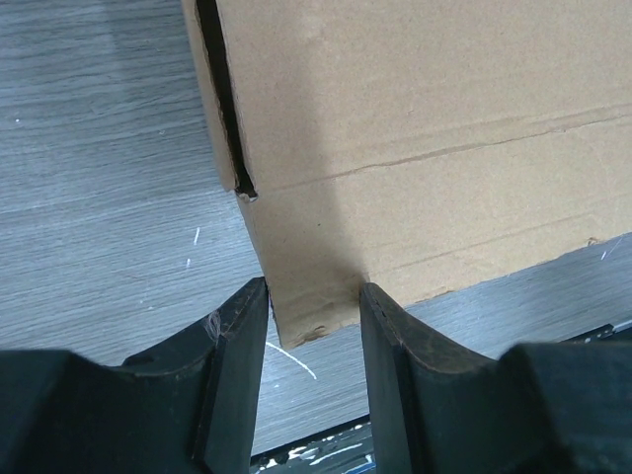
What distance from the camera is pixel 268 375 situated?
27.6 centimetres

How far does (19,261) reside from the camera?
18.9 centimetres

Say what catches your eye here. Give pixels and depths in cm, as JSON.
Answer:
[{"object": "dark slit", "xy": [224, 89], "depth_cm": 12.2}]

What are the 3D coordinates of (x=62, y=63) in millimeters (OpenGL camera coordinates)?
(-108, 74, -162)

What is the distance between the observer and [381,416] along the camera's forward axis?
0.323 feet

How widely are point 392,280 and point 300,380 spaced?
16.9cm

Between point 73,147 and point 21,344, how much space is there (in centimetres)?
11.4

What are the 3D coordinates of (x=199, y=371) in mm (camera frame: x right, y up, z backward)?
(-20, -22, -65)

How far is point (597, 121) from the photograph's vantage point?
6.05 inches

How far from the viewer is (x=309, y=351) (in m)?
0.279

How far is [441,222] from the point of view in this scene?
14.9cm

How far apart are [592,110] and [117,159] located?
0.684ft

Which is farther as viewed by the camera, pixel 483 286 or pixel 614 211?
pixel 483 286

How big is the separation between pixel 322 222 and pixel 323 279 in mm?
22

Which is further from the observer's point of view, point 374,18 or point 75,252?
point 75,252

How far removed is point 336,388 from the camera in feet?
1.006

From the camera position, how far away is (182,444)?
6.3 cm

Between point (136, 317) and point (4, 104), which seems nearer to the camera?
point (4, 104)
